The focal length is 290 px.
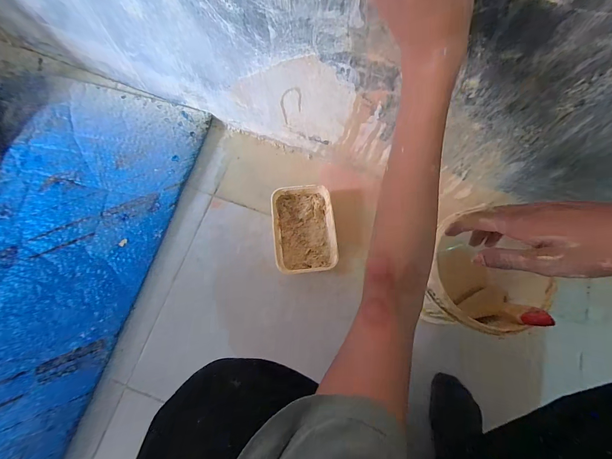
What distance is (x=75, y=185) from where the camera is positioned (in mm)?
620

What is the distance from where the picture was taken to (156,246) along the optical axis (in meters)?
0.600

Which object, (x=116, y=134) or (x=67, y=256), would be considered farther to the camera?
(x=116, y=134)

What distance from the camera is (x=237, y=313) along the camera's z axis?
0.572 meters

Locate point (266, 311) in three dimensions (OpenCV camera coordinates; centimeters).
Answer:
(-7.7, 16.2, 57.6)

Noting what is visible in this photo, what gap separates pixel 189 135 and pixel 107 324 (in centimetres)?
41.4

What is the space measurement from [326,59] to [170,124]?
40.2 cm

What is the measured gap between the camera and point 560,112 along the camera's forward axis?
0.346 metres

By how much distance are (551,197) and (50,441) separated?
3.097ft

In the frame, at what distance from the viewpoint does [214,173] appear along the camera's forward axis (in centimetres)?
64.9

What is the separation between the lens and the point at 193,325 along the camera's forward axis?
56.7 centimetres

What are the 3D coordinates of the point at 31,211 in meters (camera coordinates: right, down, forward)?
(-0.557, -0.037, 0.594)

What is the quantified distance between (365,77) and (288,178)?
29.3cm

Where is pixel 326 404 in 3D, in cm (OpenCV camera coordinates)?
(1.3, 11.5, 19.2)

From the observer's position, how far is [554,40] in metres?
0.282

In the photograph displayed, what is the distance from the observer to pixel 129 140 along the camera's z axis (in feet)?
2.092

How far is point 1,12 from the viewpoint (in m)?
0.594

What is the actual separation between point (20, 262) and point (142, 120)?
0.368 m

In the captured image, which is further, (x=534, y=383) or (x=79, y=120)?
(x=79, y=120)

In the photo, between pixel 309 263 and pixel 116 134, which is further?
pixel 116 134

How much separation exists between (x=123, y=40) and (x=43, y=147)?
0.992 ft
